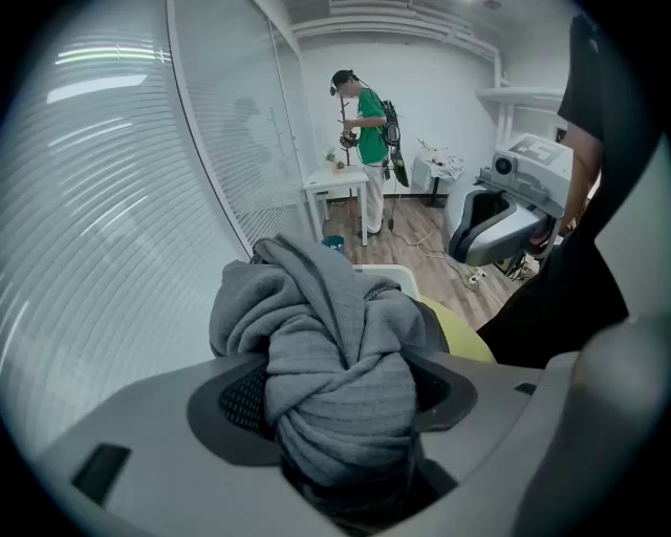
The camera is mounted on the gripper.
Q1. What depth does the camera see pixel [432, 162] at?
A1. about 80.5 in

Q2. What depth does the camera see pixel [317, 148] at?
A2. about 83.7 in

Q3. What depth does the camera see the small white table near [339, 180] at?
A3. about 53.8 in

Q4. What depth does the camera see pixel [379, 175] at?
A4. about 54.5 in

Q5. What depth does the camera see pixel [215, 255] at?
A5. about 19.0 in

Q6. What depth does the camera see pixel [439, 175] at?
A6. about 78.5 in

